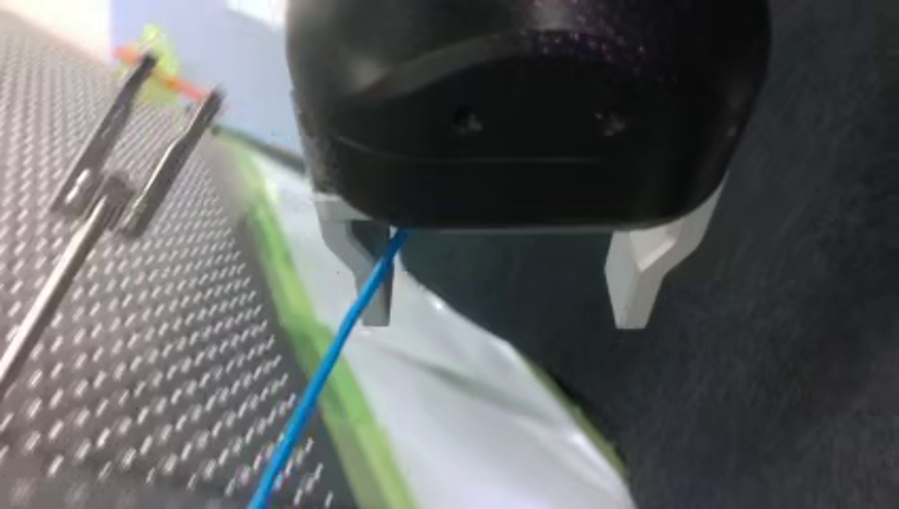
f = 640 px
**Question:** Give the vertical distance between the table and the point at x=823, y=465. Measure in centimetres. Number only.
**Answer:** 14.6

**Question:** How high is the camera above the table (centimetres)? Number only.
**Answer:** 22.0

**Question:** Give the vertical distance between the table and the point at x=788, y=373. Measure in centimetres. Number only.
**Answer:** 18.5

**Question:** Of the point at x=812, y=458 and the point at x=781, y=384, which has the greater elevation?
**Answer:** point at x=781, y=384

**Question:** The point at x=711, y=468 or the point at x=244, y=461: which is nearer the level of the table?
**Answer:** point at x=244, y=461

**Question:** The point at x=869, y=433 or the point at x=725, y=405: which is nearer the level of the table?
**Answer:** point at x=725, y=405

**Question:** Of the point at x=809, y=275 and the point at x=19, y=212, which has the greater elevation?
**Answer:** point at x=809, y=275

